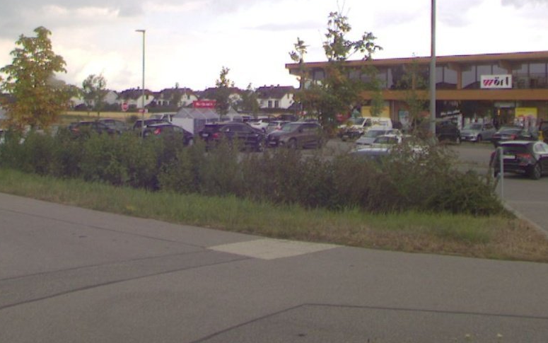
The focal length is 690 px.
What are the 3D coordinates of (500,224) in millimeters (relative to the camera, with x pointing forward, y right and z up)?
(9009, 2794, -608)

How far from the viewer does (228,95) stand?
46.5 meters

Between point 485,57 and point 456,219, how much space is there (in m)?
69.2

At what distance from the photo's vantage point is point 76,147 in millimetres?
16653

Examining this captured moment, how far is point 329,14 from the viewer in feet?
49.4

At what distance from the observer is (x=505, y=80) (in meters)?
66.8

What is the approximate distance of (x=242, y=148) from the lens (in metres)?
15.2

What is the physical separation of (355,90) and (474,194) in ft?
16.5

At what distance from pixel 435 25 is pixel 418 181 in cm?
715

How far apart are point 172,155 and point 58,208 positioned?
7.21 metres

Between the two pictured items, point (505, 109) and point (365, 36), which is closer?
point (365, 36)

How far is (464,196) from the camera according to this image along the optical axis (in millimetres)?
10344

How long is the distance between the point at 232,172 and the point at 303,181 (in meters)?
1.78

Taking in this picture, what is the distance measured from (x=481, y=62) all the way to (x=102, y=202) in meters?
72.9

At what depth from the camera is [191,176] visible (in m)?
15.3

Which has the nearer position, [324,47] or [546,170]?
[324,47]

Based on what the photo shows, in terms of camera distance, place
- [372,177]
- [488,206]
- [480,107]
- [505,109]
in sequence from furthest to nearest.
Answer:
1. [480,107]
2. [505,109]
3. [372,177]
4. [488,206]

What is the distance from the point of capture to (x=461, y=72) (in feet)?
260

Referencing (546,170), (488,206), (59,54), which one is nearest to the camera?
(488,206)

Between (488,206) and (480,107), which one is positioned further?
(480,107)

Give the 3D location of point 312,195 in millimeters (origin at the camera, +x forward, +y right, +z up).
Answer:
(12816, 689, -396)

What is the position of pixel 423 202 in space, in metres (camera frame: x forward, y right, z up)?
(11.57, 2.39, -0.46)

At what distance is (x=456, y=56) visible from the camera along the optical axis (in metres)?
76.8
